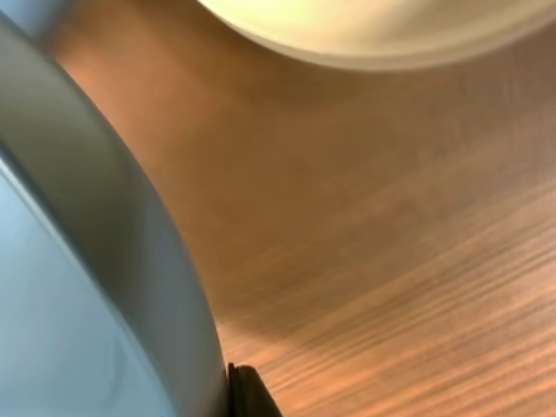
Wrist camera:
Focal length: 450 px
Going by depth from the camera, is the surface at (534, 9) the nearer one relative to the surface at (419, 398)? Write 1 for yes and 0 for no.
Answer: 1
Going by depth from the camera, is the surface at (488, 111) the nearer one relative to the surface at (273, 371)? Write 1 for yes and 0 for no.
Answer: 1
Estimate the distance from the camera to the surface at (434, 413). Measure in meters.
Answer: 0.221 m.
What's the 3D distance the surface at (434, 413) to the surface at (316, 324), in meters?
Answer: 0.070 m.
